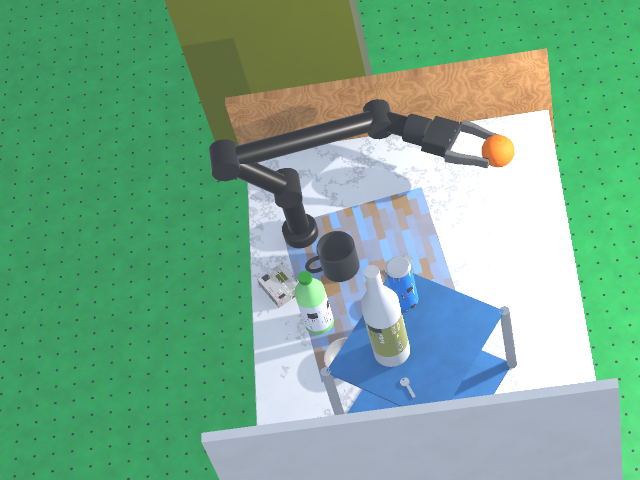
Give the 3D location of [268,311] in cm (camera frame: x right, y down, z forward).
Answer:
(-11.9, 16.5, 379.5)

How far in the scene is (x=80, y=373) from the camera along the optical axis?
15.438 feet

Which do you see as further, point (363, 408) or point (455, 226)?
point (455, 226)

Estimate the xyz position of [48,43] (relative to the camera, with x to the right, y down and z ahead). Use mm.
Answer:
(-901, -652, 5470)

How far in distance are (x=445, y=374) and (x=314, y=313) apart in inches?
16.33

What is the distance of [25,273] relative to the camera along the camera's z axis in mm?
4942

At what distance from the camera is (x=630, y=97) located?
493.6 centimetres

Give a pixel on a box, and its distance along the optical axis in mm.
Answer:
(279, 284), 3797 mm

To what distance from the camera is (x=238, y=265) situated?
4827mm

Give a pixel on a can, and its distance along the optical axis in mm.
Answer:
(402,282), 3378 mm

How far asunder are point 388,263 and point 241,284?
1.454 metres

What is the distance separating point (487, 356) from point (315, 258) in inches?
18.06

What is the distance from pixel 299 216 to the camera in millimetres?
3808

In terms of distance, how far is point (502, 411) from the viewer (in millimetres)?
3005

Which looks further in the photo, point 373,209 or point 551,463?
point 373,209

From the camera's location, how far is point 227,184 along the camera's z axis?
5006 millimetres

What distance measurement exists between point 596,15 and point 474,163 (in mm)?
1594

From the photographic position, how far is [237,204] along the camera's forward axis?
4.956 m

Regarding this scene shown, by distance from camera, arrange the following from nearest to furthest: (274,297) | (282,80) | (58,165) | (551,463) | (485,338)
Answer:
(551,463)
(485,338)
(274,297)
(282,80)
(58,165)
